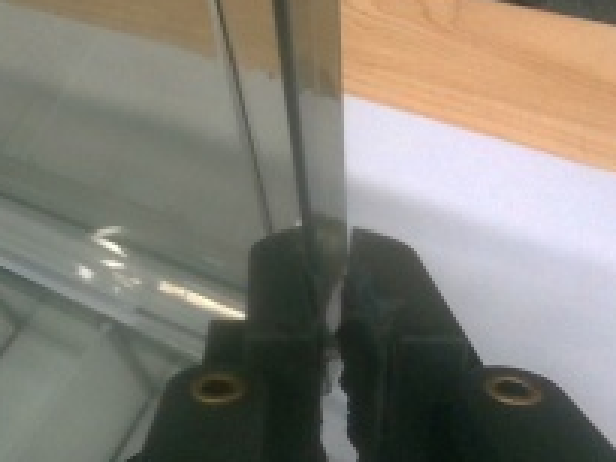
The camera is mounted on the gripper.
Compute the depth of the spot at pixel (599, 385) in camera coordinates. It's roughly 173mm from the lens.
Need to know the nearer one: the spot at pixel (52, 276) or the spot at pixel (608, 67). The spot at pixel (52, 276), it seems.
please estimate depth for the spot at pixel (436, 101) I'd estimate 265mm.
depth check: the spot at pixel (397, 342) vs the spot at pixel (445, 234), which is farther The spot at pixel (445, 234), by depth.
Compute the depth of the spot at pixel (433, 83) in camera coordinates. The camera is 271mm from the spot at pixel (433, 83).
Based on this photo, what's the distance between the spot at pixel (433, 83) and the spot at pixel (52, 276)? They're about 178mm apart.
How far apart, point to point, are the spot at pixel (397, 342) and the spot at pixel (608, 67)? Roughly 233mm in a straight line.
